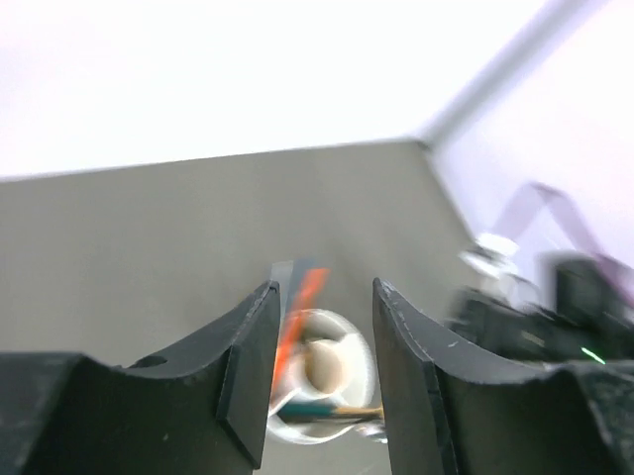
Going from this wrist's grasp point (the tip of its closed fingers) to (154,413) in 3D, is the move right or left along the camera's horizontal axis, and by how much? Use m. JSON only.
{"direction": "left", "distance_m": 0.023}

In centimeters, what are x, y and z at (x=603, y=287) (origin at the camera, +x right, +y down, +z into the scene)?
(27.5, 4.8, 37.3)

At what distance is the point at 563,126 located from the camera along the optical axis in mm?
686

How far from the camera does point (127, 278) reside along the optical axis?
1.657ft

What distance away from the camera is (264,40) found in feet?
1.56

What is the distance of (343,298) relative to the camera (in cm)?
62.3

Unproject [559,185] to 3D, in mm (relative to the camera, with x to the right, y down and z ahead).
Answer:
(441, -98, 712)

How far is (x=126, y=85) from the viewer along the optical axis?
0.46 metres

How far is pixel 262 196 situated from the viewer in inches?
25.37

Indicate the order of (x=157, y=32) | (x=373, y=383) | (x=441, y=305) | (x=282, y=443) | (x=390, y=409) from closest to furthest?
(x=390, y=409)
(x=157, y=32)
(x=282, y=443)
(x=373, y=383)
(x=441, y=305)

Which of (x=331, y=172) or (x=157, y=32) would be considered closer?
(x=157, y=32)

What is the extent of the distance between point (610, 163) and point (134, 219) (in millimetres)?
756

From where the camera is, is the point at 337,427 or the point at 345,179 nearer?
the point at 337,427

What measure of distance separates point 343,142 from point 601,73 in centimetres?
44.7

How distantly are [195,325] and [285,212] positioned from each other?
235 mm

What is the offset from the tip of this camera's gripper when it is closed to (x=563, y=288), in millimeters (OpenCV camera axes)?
(246, 33, 244)

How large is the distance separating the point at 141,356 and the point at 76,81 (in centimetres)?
33.0

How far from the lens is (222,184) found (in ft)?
2.05

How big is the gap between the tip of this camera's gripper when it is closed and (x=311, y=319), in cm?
36.5

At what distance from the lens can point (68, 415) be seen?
36 millimetres

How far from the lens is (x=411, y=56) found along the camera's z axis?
616mm

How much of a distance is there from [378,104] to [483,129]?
0.27 metres

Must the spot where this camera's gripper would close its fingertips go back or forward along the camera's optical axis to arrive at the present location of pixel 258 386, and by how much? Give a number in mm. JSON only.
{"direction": "back", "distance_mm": 43}

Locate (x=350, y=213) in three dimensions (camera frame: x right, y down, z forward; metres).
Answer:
(0.051, -0.045, 0.706)

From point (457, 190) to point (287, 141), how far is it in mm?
419

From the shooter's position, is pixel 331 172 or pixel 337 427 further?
pixel 331 172

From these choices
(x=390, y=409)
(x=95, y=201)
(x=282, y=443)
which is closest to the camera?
(x=390, y=409)
